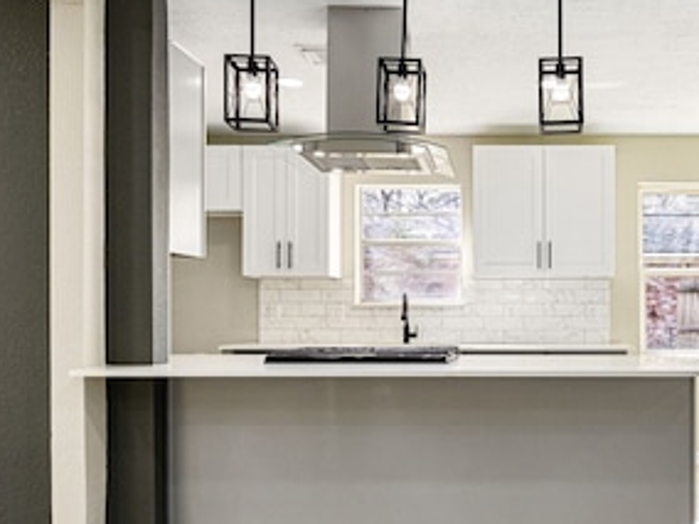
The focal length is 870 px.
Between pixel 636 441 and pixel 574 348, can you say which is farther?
pixel 574 348

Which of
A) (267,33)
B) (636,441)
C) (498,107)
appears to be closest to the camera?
(636,441)

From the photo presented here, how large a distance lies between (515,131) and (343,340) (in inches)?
78.3

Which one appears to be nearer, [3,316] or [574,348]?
[3,316]

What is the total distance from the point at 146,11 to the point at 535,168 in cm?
312

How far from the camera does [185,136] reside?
13.3 feet

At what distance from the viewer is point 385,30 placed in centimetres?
388

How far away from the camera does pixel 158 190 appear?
12.2ft

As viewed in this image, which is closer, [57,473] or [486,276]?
[57,473]

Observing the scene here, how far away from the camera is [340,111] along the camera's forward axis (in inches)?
152

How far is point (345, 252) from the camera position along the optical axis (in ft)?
21.5

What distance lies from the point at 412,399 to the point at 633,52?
7.14ft

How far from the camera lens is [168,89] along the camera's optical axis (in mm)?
3835

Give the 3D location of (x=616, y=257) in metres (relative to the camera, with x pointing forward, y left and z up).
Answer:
(6.14, -1.96, 0.04)

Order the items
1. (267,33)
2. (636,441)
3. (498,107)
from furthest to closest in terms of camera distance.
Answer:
(498,107) > (267,33) > (636,441)

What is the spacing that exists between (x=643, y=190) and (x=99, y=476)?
14.3 ft

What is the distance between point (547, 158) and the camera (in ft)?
19.7

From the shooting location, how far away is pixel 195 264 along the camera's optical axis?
6862mm

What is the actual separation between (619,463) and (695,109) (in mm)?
2984

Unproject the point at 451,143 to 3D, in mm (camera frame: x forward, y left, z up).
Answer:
(6438, -771, 865)

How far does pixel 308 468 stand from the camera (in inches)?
142

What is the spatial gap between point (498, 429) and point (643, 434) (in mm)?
593

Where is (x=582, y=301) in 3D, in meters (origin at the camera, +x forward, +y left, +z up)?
(6.19, -1.71, -0.29)
